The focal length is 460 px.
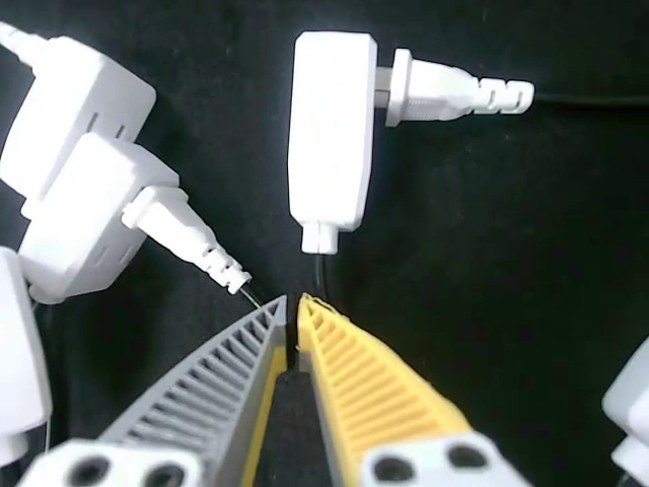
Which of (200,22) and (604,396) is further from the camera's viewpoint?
(200,22)

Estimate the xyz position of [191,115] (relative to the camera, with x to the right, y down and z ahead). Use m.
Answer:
(-0.041, -0.041, 0.156)

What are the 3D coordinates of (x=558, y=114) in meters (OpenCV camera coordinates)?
(0.068, -0.034, 0.129)

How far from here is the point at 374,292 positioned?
13.6cm

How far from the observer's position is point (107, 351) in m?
0.155

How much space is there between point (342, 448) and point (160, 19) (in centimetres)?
15.1

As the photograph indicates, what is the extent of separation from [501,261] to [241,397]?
8.2 centimetres

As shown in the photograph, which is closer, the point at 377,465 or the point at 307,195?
the point at 377,465

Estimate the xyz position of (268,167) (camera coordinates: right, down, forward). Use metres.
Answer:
(-0.015, -0.022, 0.148)

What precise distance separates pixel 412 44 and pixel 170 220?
0.294 ft

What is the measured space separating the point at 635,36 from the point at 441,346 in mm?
101

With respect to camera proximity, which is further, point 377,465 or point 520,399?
point 520,399

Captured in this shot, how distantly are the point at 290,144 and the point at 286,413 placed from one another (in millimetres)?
80

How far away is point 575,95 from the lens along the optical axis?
12.9 cm

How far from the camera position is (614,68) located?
0.127 m

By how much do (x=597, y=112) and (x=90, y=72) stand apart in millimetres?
144

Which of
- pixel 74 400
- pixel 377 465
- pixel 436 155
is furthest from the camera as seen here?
pixel 74 400

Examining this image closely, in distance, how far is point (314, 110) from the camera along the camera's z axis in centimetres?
11.2

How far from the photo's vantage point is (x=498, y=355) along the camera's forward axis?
0.127m

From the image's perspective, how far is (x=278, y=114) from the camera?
0.149 metres

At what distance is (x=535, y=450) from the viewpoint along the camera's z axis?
0.403 ft

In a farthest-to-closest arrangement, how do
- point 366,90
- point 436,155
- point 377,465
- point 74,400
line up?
point 74,400 → point 436,155 → point 366,90 → point 377,465

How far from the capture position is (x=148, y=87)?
0.153 metres
